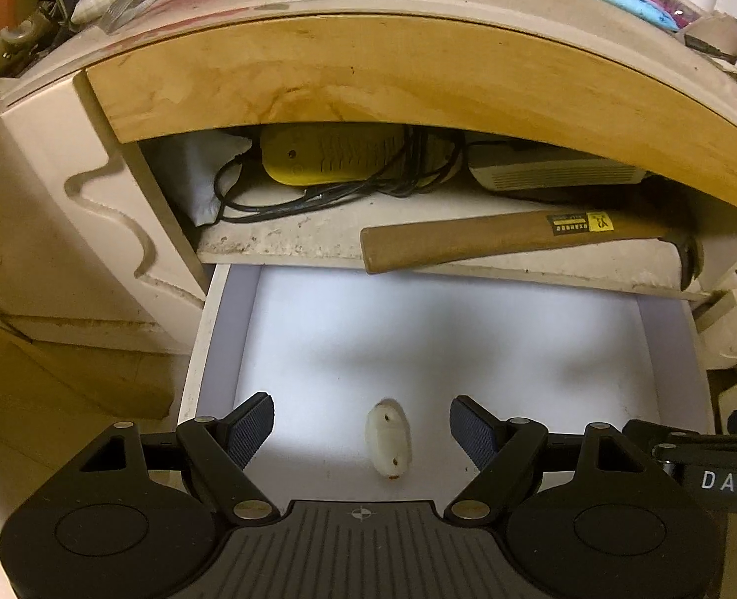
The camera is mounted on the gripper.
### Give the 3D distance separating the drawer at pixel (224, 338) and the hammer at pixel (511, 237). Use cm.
22.2cm

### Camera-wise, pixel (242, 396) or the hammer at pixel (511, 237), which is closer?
The hammer at pixel (511, 237)

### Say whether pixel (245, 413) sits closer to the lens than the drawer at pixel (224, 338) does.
Yep

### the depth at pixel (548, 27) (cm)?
9.4cm

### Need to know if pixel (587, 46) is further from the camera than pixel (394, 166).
Nope

